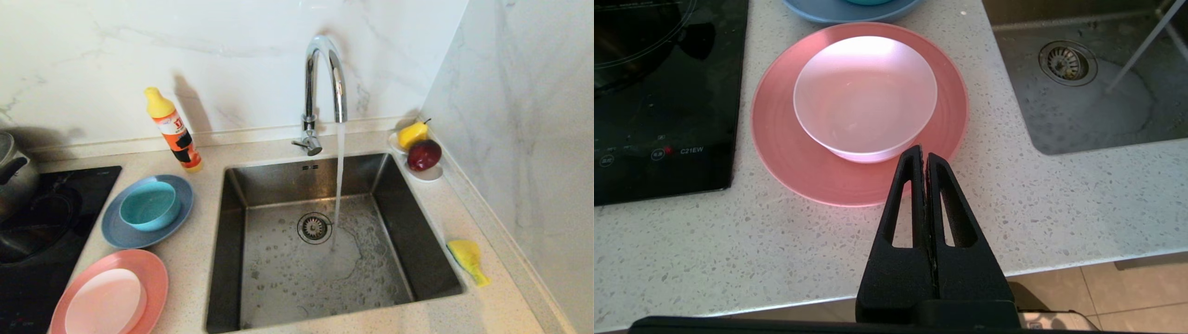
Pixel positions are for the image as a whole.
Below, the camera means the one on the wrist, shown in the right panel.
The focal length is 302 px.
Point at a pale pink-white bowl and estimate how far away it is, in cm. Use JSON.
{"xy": [865, 98], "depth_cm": 28.4}
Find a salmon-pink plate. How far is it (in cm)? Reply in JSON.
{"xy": [803, 167], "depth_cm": 25.5}
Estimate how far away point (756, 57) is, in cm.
33.1
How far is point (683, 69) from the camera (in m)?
0.33
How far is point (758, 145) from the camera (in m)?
0.25
